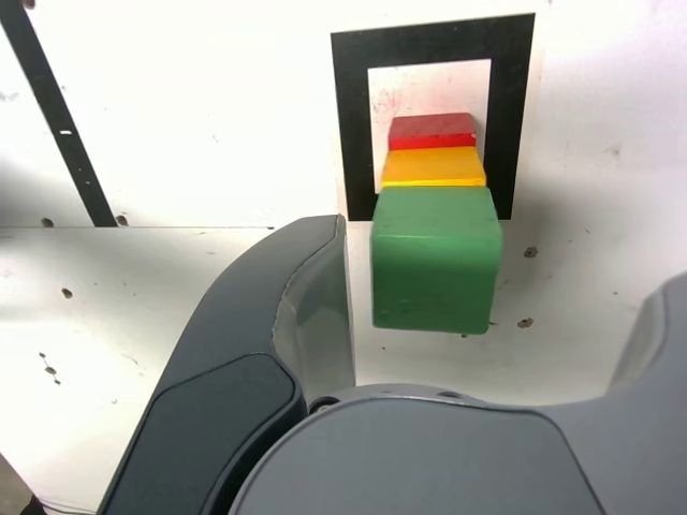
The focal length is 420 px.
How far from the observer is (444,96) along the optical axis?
217 mm

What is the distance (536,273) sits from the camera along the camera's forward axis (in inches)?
10.27

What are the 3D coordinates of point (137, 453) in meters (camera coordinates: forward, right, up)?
(0.062, -0.030, -0.029)

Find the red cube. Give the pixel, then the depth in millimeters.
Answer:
(433, 130), 198 millimeters

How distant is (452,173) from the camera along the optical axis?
0.533 feet

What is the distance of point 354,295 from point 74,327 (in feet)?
0.85

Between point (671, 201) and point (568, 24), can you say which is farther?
point (671, 201)

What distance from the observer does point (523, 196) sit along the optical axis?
237 millimetres

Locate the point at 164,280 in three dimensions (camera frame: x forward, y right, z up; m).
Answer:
(0.319, -0.134, -0.017)

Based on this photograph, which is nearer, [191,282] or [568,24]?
[568,24]

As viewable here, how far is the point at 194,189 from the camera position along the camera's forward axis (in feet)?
0.89

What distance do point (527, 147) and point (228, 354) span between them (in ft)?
0.67

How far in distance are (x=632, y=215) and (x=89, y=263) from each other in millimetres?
371

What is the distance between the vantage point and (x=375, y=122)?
0.23 meters

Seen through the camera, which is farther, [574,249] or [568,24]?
[574,249]

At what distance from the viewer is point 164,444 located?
0.06 metres

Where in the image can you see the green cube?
[435,259]

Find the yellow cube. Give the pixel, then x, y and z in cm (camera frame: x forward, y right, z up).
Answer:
(433,165), at (17.2, 3.8, 3.8)

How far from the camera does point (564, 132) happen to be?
216 millimetres

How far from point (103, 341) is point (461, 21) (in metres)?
0.37
